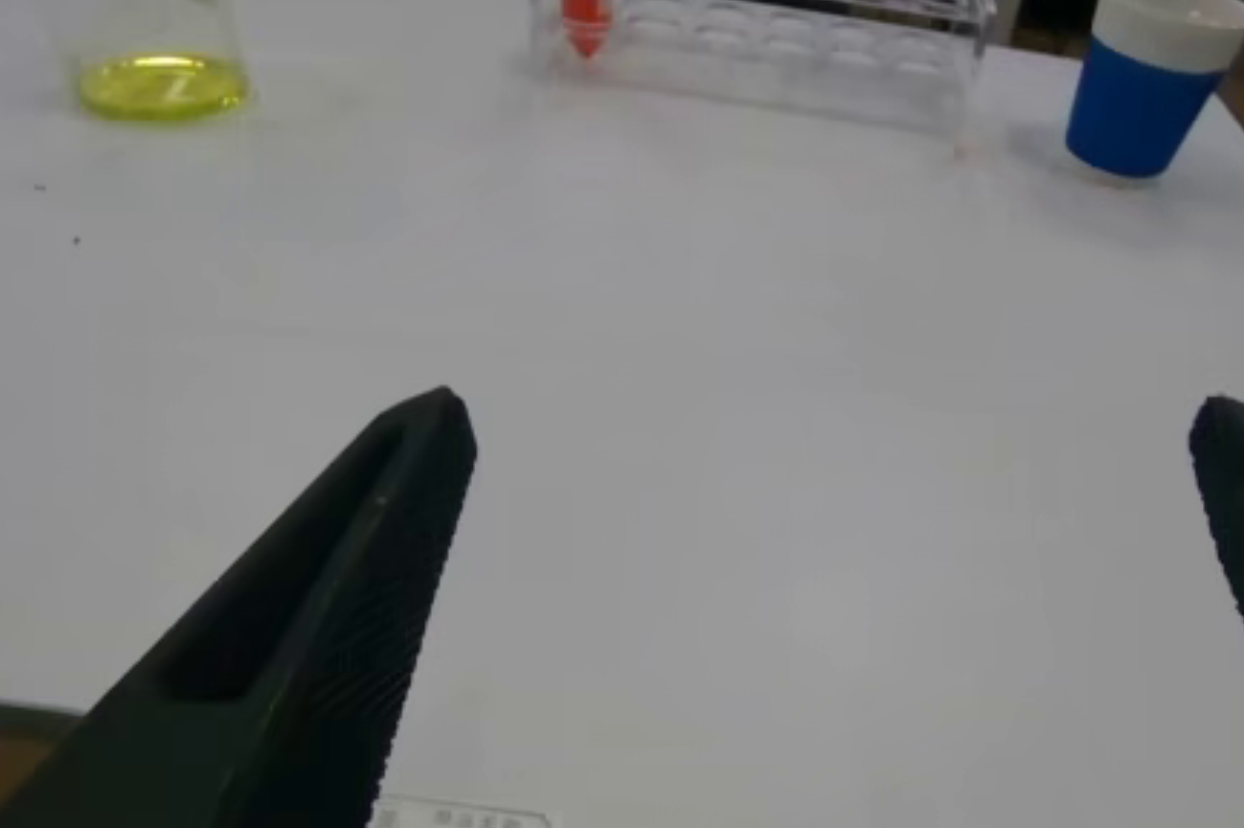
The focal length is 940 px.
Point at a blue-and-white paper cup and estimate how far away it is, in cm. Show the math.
Position in the image: (1167, 33)
Opposite edges: (1086, 62), (1212, 92)
Span in the image = √((1212 − 1086)² + (92 − 62)²) = 130 px
Real span ≈ 6.4 cm
Distance from the camera = focal length × real span / span in the image = 940 × 6.4 / 130 = 46.3 cm
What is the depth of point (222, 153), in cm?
41.5
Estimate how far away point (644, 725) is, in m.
0.242
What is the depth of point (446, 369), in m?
0.331
